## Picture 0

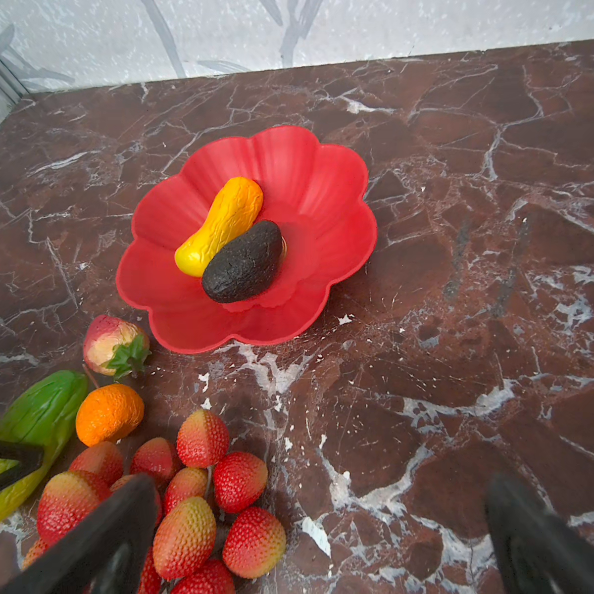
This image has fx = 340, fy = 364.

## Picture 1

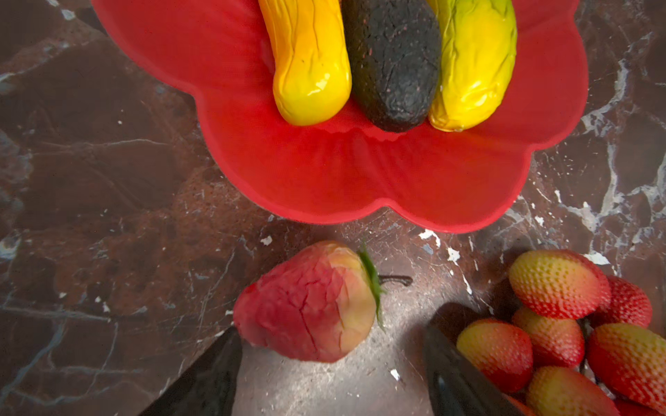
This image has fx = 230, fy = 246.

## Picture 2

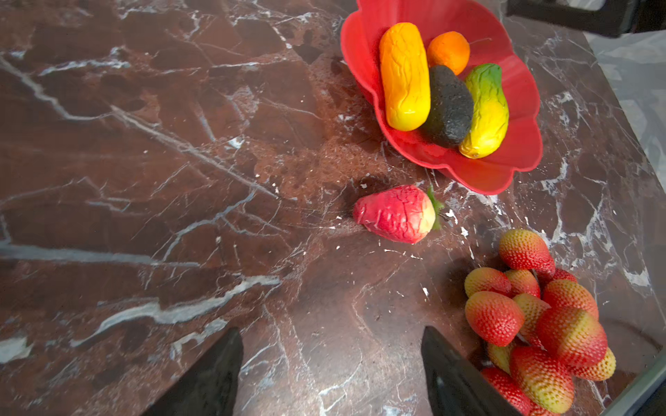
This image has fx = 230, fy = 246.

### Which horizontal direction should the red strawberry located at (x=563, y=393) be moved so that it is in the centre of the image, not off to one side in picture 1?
left

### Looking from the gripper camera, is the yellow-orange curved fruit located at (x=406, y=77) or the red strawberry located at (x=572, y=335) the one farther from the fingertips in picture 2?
the yellow-orange curved fruit

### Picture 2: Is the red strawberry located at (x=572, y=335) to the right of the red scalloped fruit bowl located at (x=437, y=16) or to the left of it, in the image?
right

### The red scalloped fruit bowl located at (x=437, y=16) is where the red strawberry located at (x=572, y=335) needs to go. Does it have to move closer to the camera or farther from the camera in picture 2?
farther

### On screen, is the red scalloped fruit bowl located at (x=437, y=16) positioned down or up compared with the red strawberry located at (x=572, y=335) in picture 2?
up

